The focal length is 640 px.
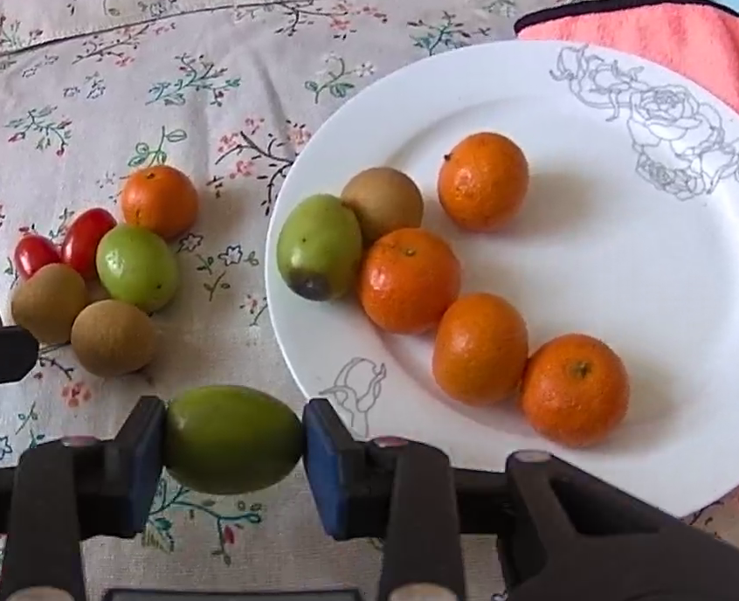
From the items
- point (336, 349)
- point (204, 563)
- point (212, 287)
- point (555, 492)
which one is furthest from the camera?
point (212, 287)

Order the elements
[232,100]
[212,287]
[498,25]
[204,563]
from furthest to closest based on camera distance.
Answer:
[498,25]
[232,100]
[212,287]
[204,563]

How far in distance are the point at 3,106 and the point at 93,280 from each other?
6.59 inches

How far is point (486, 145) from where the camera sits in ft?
0.698

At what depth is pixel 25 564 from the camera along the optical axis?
0.193 feet

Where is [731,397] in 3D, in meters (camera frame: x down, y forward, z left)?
(0.031, 0.180, -0.115)

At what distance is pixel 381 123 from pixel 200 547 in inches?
6.81

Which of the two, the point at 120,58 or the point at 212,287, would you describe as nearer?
the point at 212,287

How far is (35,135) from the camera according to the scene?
0.955ft

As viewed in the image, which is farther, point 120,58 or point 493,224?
point 120,58

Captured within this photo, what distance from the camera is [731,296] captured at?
203 mm

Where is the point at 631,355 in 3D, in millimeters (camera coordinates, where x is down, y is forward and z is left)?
(18, 199, -86)

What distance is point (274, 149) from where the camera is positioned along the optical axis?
26.9cm

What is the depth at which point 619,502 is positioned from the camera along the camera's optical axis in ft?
0.263

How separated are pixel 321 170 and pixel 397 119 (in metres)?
0.041

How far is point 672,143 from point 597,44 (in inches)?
2.56

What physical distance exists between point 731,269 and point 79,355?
0.755 feet

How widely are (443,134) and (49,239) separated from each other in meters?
0.166

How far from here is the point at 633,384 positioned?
7.58 inches

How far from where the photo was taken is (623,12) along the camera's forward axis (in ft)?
0.878

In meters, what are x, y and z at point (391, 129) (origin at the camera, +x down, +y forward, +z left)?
(-0.068, 0.256, -0.010)

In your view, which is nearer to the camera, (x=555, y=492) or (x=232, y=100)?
(x=555, y=492)

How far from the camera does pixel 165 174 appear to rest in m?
0.236
